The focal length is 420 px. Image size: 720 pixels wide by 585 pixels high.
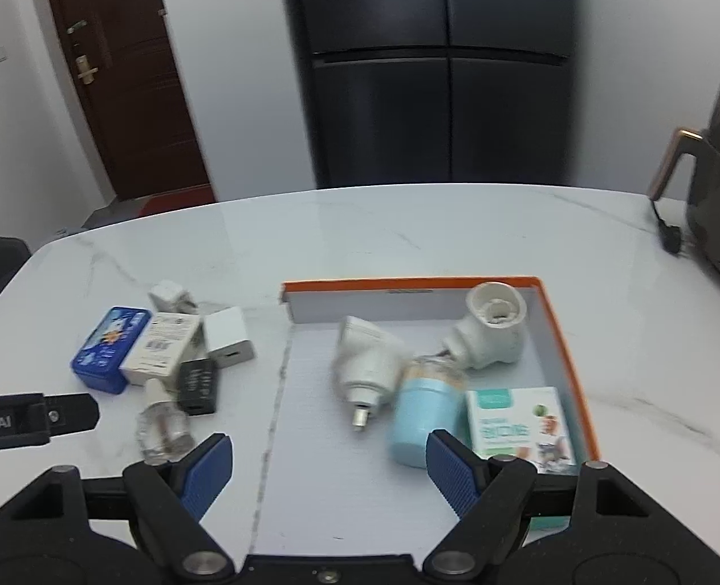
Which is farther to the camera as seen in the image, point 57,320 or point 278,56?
point 278,56

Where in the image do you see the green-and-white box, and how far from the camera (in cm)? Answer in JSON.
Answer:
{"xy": [517, 423], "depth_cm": 27.1}

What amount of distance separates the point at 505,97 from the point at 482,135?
157mm

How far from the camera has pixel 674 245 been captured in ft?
1.478

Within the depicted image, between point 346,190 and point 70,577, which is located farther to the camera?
point 346,190

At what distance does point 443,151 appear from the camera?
1344 mm

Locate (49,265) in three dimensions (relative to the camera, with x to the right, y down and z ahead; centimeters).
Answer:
(-51.1, -5.8, 56.9)

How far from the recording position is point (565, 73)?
1.126m

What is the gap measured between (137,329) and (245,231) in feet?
0.723

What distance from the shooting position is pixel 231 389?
0.356 metres

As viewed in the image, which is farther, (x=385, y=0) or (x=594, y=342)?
(x=385, y=0)

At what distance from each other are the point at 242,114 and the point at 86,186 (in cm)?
152.5

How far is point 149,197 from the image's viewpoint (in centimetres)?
232.8

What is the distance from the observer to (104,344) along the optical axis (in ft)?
1.201

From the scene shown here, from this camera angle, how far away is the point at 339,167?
139.2cm

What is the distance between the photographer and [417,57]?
114.6 centimetres

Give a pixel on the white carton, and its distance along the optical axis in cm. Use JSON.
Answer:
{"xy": [162, 349], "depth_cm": 36.3}

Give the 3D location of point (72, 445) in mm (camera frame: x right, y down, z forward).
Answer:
(-270, 137, 313)

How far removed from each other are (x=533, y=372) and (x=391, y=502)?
166 mm
